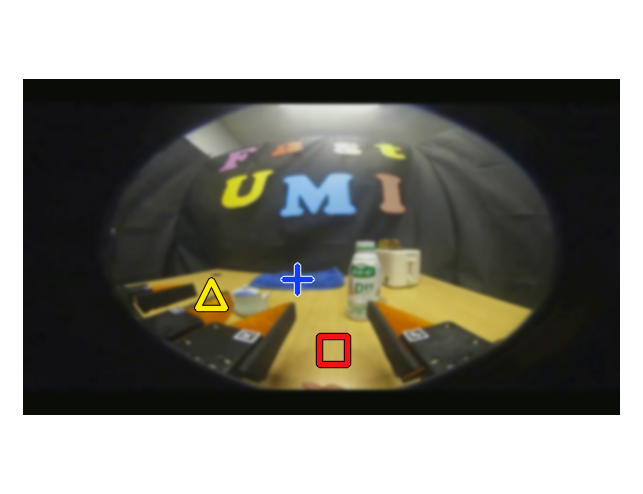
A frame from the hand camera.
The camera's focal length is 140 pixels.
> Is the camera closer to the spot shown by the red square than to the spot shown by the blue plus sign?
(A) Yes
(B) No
A
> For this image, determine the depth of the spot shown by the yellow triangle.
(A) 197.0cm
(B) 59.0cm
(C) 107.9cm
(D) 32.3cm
D
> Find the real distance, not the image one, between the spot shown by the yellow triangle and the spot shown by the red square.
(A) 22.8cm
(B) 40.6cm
B
